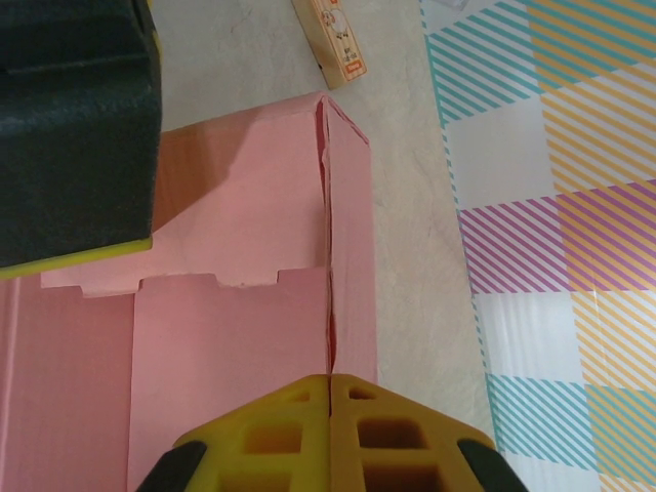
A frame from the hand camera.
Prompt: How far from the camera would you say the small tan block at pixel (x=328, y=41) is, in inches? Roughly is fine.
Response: 10 inches.

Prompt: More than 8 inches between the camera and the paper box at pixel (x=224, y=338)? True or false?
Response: False.

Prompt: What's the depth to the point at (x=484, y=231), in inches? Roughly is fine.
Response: 15 inches.

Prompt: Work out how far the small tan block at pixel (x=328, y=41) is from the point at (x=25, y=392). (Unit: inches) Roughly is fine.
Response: 9 inches.

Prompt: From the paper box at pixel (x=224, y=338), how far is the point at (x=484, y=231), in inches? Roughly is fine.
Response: 12 inches.

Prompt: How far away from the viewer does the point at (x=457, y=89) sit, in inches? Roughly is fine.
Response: 15 inches.

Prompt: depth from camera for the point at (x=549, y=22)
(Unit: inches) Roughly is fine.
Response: 13 inches.

